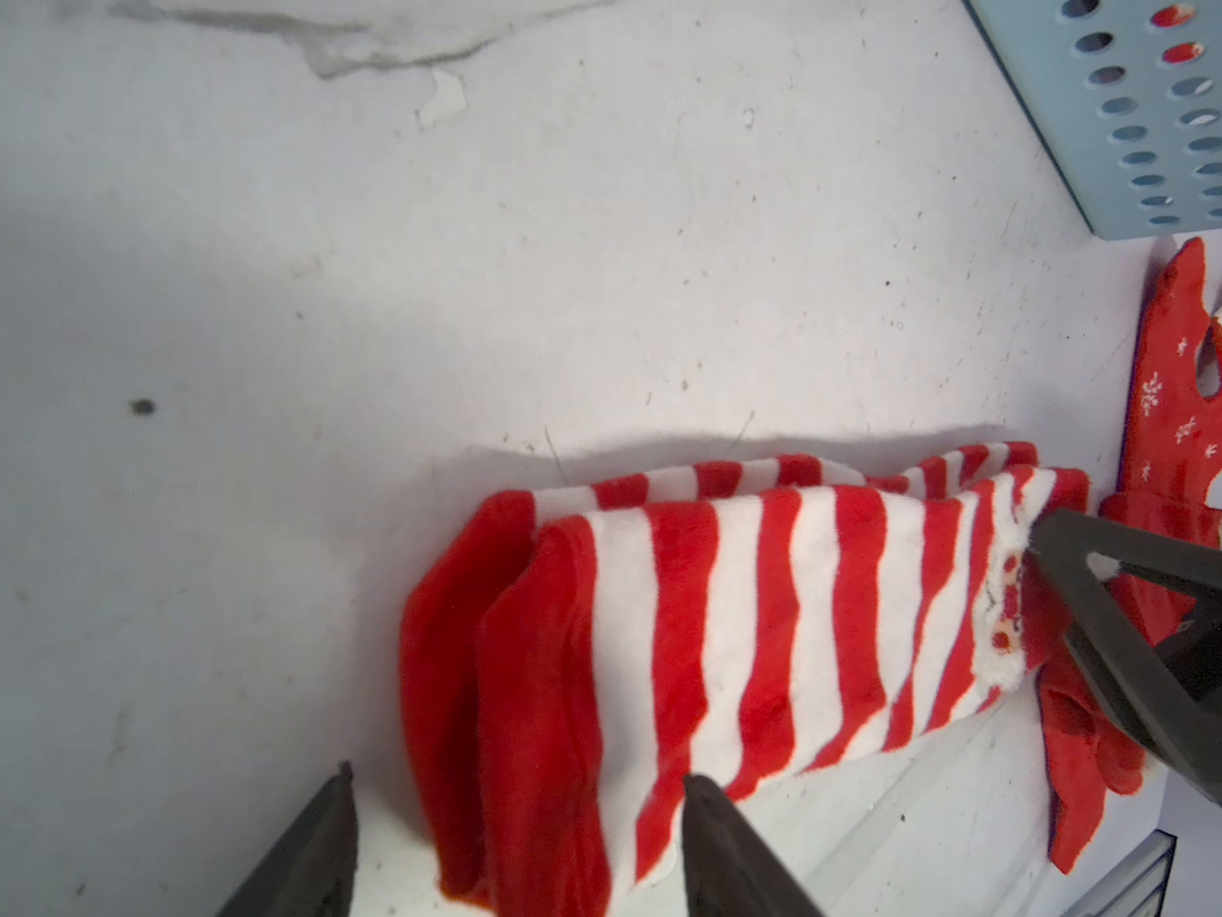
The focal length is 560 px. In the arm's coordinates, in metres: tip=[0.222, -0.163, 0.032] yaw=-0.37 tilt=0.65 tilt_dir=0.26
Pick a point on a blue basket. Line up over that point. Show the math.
Blue basket: at (1178, 101)
Going straight down, the gripper lands at: (528, 808)
Gap right in the image ≈ 0.218 m
Gap up in the image ≈ 0.152 m
Image right, in the arm's axes = (cos(yaw), sin(yaw)) = (cos(-0.37), sin(-0.37)) = (0.932, -0.362)
Image up, in the arm's axes = (-sin(yaw), cos(yaw)) = (0.362, 0.932)
Move = gap right × image right + gap up × image up = 0.218 × (0.932, -0.362) + 0.152 × (0.362, 0.932) = (0.258, 0.063) m
New position = tip + move = (0.222, -0.163) + (0.258, 0.063) = (0.480, -0.100) m
Length of the move = √(0.258² + 0.063²) = 0.266 m
Lined up before the move (within 0.02 m)? 0.266 ≥ 0.02, so no
